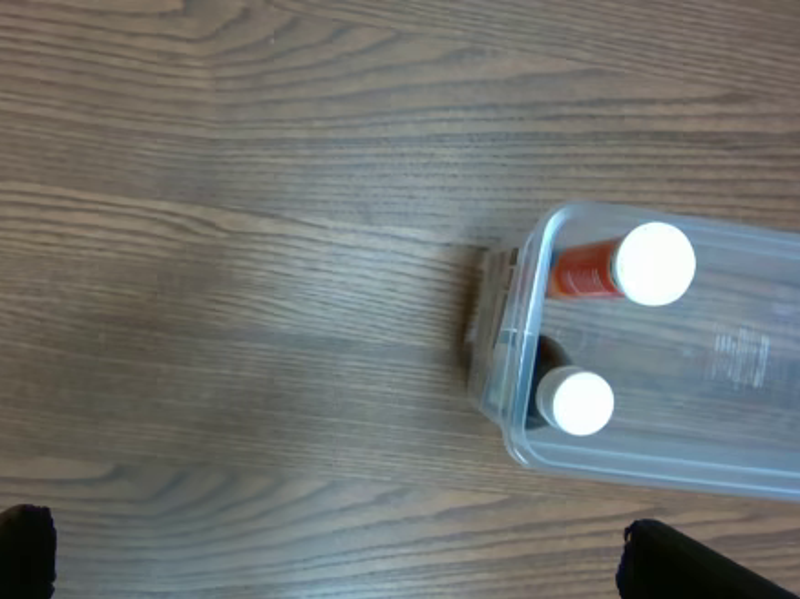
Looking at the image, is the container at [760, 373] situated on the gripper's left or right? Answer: right
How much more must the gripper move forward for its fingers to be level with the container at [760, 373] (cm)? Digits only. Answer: 28.3
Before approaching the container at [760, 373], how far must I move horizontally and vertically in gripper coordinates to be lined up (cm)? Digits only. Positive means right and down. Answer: [29.5, 13.4]
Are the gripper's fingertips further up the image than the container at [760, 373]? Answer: no
